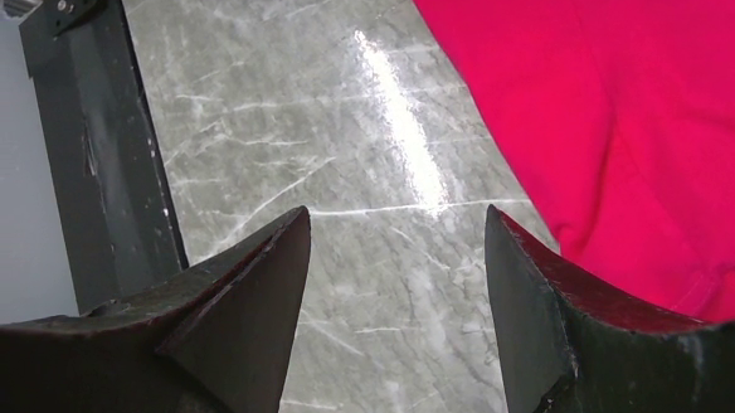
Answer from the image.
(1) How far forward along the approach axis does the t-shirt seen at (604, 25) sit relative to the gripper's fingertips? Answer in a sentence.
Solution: The forward distance from the fingertips along the approach axis to the t-shirt seen at (604, 25) is 15.5 centimetres.
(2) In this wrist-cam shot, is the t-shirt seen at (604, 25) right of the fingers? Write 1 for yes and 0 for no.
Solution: 1
